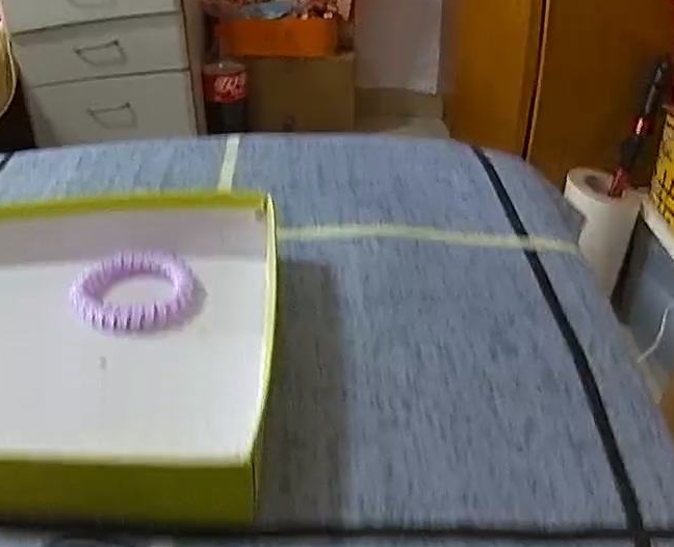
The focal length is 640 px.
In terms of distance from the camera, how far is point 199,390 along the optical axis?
0.223 m

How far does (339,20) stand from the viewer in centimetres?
153.8

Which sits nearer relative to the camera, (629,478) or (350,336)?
(629,478)

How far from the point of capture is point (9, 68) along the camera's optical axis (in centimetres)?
122.7

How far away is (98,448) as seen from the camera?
197 millimetres

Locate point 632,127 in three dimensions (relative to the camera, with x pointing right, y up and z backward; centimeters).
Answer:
(50.5, 26.8, -99.0)

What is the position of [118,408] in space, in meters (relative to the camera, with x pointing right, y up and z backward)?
(-0.077, -0.047, -0.213)

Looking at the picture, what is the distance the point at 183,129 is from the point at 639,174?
93.6cm

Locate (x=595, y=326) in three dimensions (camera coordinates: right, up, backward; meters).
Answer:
(0.116, -0.017, -0.269)

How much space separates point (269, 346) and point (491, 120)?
1116mm

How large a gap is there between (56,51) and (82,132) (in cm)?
20.8

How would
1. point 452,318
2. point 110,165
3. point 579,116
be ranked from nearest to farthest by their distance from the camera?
point 452,318, point 110,165, point 579,116

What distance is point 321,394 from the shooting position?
0.740 feet

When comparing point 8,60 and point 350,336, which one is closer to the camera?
point 350,336

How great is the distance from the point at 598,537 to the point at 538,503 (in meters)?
0.024

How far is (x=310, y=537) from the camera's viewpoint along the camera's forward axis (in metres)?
0.177

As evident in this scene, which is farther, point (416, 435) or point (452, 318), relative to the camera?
point (452, 318)

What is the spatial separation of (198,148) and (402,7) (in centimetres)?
147.1

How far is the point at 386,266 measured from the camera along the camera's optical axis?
0.294m

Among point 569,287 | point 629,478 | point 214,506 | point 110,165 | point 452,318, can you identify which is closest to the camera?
point 214,506

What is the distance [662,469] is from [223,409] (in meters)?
0.163

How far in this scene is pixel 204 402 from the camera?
0.715 feet

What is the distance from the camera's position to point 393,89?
1805 mm
